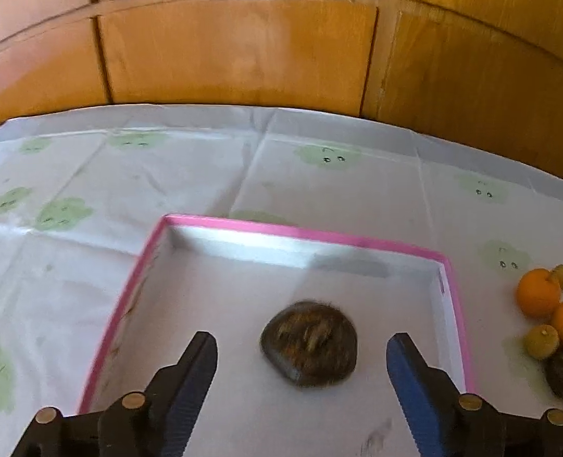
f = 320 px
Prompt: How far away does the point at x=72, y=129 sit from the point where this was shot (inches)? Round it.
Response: 14 inches

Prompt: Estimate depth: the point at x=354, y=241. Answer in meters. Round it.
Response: 0.20 meters

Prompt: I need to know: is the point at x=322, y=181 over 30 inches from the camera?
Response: no

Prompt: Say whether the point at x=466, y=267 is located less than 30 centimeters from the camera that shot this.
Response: yes

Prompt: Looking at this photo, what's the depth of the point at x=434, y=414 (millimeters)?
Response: 61 millimeters

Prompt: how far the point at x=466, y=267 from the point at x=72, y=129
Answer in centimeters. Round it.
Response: 48 centimeters

